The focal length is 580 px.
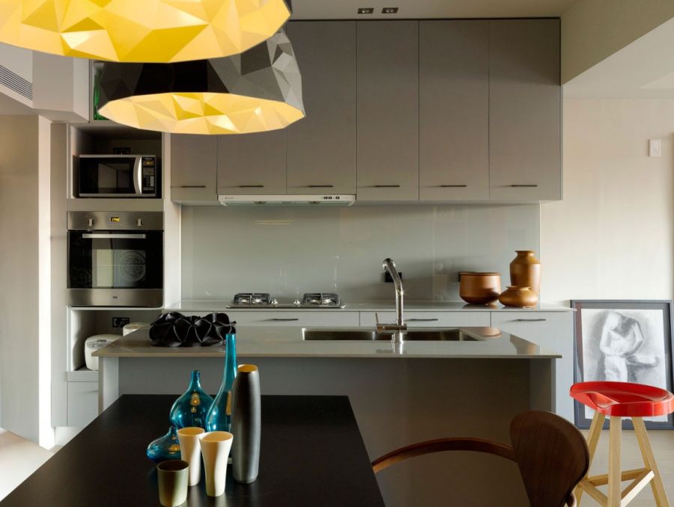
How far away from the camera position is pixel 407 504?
7.30ft

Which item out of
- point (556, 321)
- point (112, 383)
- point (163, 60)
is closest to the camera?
point (163, 60)

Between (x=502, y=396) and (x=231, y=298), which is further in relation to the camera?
(x=231, y=298)

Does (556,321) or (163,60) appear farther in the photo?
(556,321)

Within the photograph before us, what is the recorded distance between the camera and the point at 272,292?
13.8ft

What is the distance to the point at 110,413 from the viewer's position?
1.74 m

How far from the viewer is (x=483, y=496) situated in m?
2.23

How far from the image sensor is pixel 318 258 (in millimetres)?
4207

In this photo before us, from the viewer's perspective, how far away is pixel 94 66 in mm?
3689

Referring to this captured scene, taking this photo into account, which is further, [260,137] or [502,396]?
[260,137]

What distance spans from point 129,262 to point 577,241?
316 cm

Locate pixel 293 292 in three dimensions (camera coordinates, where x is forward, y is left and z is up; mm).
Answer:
(4191, 317, -279)

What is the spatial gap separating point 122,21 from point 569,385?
3.50 meters

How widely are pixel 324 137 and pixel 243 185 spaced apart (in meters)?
0.62

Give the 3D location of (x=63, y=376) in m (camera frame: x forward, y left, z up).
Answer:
(3.69, 1.74, -0.79)

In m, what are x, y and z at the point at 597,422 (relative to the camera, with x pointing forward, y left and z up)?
(2.47, -1.11, -0.72)

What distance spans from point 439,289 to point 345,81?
1.61 meters

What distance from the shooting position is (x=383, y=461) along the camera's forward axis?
1672 millimetres

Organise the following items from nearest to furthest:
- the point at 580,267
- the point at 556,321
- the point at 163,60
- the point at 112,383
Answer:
the point at 163,60 < the point at 112,383 < the point at 556,321 < the point at 580,267

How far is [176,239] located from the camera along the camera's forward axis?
4086mm

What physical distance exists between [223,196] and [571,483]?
295cm

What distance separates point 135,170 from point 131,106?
2216 millimetres

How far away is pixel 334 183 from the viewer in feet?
12.4
